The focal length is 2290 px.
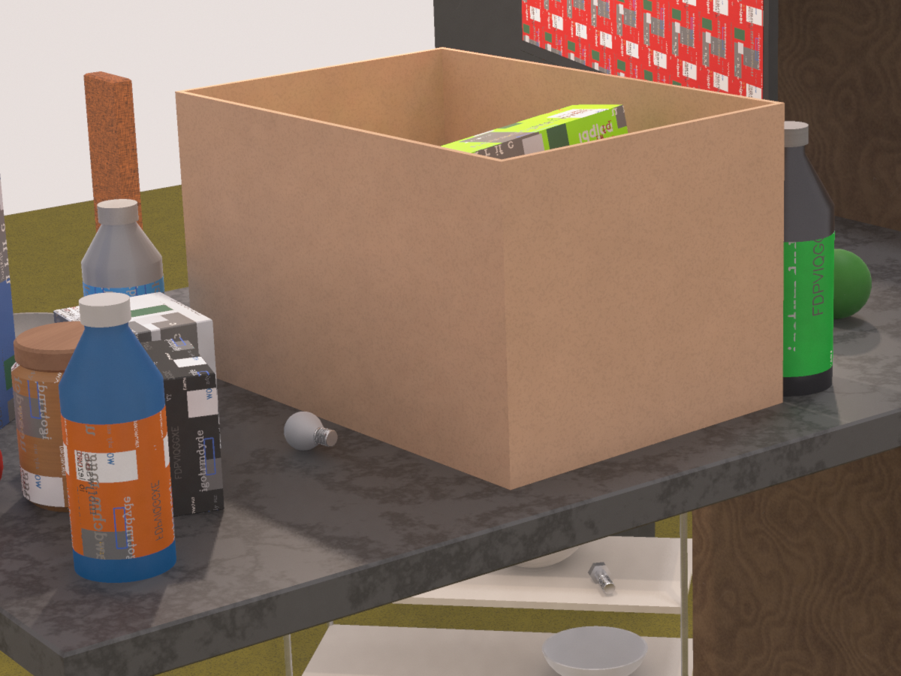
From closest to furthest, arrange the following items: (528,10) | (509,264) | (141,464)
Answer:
(141,464), (509,264), (528,10)

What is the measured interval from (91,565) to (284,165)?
1.241 feet

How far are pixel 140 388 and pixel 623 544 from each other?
1844mm

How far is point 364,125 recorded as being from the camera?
6.037ft

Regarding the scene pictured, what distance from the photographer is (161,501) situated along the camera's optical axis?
137.4cm

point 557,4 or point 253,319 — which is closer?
point 253,319

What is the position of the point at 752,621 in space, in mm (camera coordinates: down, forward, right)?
(300, 2422, 320)

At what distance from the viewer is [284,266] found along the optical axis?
165.7 cm

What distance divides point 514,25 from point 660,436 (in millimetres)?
2126

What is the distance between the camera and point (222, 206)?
170.6 centimetres

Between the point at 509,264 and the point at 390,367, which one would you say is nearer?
the point at 509,264

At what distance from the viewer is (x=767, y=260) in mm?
1617

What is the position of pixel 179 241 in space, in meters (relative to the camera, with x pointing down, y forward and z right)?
(-0.261, 6.180, -0.734)

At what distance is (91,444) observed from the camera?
4.424 feet

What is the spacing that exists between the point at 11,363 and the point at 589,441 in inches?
17.28

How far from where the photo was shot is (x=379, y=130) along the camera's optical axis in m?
1.851

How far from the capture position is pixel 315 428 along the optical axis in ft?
5.177
